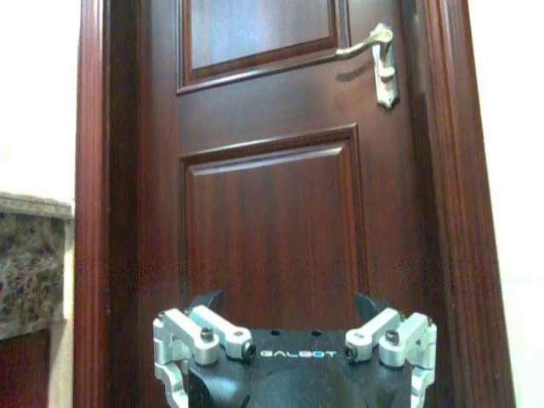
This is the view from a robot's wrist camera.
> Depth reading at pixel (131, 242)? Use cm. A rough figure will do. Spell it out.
sixty-nine centimetres
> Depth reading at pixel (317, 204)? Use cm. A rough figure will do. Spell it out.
sixty-three centimetres
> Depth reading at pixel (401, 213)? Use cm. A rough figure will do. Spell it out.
fifty-eight centimetres
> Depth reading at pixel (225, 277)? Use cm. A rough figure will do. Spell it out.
sixty-six centimetres
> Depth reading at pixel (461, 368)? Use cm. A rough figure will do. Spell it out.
forty-four centimetres
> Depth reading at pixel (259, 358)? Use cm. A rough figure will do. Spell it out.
thirteen centimetres
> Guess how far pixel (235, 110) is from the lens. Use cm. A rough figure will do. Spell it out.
sixty-nine centimetres
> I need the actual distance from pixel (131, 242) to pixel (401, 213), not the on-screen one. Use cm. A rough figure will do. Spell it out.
sixty-three centimetres
